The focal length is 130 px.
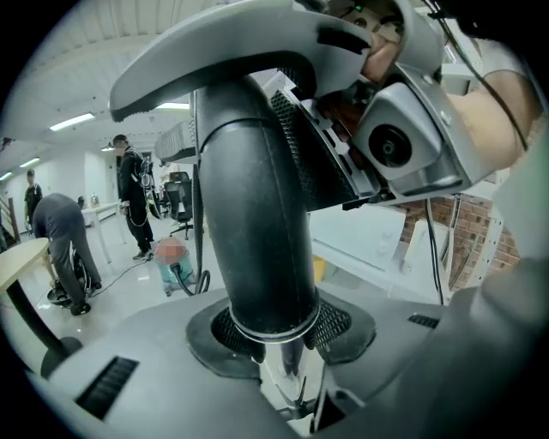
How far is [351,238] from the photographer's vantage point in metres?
0.548

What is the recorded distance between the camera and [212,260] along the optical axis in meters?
1.503

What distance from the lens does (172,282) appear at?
2.991ft

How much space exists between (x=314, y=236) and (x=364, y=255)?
29.1 cm

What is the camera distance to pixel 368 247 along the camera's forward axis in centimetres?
48.6

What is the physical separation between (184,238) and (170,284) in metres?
1.303

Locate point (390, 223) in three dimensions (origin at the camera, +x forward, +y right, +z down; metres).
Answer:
(0.404, 0.432, 0.013)

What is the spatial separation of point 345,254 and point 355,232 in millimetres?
122

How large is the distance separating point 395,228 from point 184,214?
2533 millimetres

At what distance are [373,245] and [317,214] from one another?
31.6 cm

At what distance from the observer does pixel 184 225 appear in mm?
2229

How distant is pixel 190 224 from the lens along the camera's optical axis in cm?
240.7

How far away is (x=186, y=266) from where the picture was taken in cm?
100.0

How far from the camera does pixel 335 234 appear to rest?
61.2 centimetres

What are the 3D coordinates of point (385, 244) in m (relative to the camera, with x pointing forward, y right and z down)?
(0.426, 0.431, 0.100)

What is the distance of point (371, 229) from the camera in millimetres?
468

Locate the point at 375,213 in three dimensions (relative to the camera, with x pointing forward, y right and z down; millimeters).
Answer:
(452, 394, -27)
